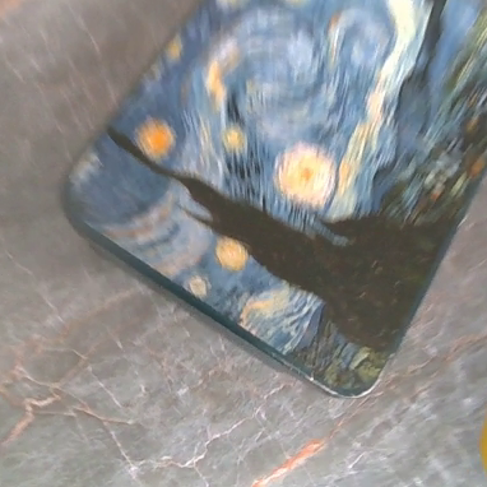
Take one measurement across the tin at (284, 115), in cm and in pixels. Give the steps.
Physical size ≈ 12.7 cm
Edge pixels: (169, 40), (455, 227)
Apparent size = √((455 - 169)² + (227 - 40)²) = 342 px
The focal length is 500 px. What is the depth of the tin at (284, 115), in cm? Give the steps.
Depth = focal length × physical size / apparent size = 500 × 12.7 / 342 = 18.6 cm
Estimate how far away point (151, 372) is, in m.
0.231
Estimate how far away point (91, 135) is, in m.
0.245
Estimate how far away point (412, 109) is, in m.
0.194
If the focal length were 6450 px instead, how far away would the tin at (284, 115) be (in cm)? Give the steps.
Depth = focal length × physical size / apparent size = 6450 × 12.7 / 342 = 239.5 cm
